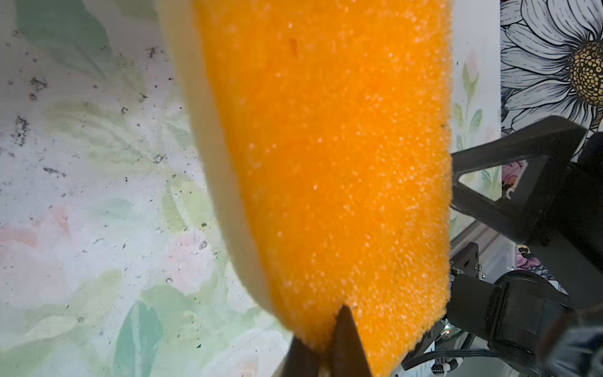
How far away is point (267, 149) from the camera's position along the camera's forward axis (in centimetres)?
6.8

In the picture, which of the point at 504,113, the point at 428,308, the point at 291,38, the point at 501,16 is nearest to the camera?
the point at 291,38

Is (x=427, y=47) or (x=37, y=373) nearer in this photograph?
(x=427, y=47)

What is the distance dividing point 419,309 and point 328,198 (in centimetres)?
5.5

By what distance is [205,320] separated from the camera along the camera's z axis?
0.254 m

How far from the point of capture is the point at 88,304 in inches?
8.08

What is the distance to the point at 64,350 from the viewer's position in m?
0.203

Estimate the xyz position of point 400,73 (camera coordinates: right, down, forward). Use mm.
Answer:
(24, -26, 79)

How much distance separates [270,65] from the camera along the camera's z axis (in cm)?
6.2

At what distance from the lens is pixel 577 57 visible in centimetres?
54.2

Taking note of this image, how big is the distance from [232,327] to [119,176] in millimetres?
128

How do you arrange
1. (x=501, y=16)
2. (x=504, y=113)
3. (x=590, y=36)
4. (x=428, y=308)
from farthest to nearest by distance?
(x=504, y=113), (x=501, y=16), (x=590, y=36), (x=428, y=308)

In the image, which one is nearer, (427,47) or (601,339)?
(427,47)

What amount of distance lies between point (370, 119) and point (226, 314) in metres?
0.219

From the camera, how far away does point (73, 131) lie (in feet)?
0.604

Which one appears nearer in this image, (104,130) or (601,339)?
(601,339)

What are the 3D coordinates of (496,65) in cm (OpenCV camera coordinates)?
(32.6, -19.2, 54.4)

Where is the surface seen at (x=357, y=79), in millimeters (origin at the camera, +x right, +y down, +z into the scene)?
(12, -22, 74)

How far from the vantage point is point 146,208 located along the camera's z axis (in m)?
0.215

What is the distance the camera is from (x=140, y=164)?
0.208 meters

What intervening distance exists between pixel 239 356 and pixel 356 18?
0.853 feet
